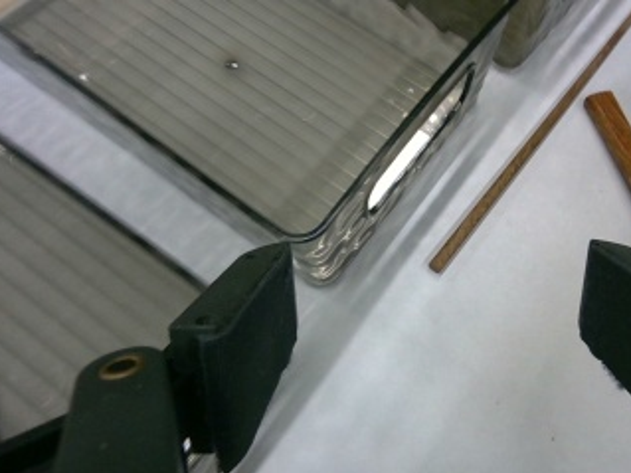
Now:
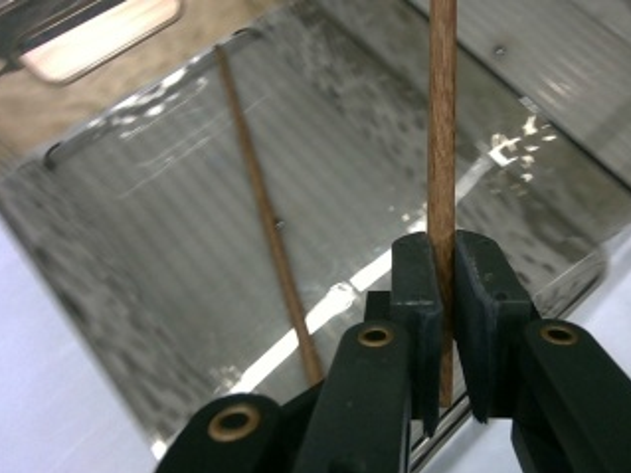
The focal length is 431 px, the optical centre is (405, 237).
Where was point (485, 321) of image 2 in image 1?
on the gripper
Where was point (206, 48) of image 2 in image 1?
out of view
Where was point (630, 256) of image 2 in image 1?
[386, 272]
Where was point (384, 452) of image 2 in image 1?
on the gripper
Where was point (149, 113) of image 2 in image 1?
out of view
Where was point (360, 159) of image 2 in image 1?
[66, 219]
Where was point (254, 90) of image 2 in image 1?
out of view
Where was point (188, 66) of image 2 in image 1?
out of view
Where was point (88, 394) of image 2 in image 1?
out of view
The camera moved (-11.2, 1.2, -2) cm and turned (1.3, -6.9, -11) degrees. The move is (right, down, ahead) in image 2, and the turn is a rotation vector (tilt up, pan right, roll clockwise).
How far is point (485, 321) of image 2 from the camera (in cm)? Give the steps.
In image 1: it moves with the camera, so can't triangulate
Depth ≈ 7.3 cm
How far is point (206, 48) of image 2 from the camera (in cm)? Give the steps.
In image 1: out of view, so can't triangulate
Depth ≈ 27.3 cm
